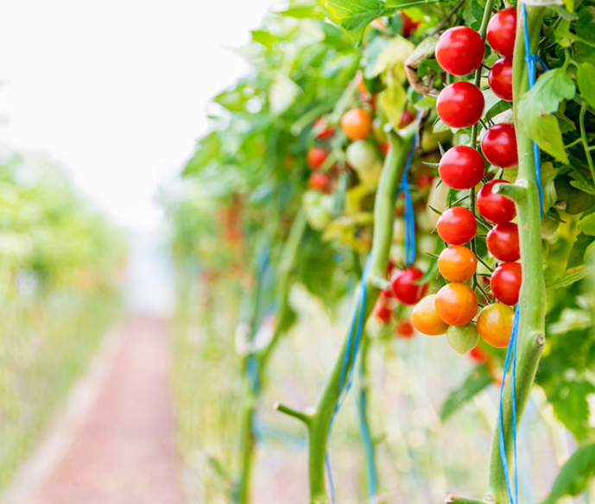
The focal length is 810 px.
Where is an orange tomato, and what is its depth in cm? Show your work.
Location: (456, 304)
Opposite edges: (446, 284), (465, 323)
Apparent size = sqrt((465 - 446)^2 + (323 - 284)^2) = 43 px
True size: about 2.6 cm
Depth = focal length * true size / apparent size = 810 * 2.6 / 43 = 49.0 cm
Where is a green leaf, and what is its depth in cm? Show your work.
Location: (544, 110)
Opposite edges: (543, 149), (549, 70)
Apparent size = sqrt((549 - 543)^2 + (149 - 70)^2) = 79 px
True size: about 4.5 cm
Depth = focal length * true size / apparent size = 810 * 4.5 / 79 = 46.1 cm
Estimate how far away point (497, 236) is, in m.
0.503
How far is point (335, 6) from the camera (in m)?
0.589
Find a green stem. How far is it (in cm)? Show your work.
Location: (370, 298)
Opposite edges: (311, 502), (409, 127)
Apparent size = sqrt((409 - 311)^2 + (502 - 127)^2) = 388 px
True size: about 33.4 cm
Depth = focal length * true size / apparent size = 810 * 33.4 / 388 = 69.7 cm
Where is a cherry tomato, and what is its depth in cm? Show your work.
Location: (503, 31)
Opposite edges: (501, 53), (504, 9)
Apparent size = sqrt((504 - 501)^2 + (53 - 9)^2) = 44 px
True size: about 2.8 cm
Depth = focal length * true size / apparent size = 810 * 2.8 / 44 = 51.5 cm
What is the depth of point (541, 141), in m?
0.462
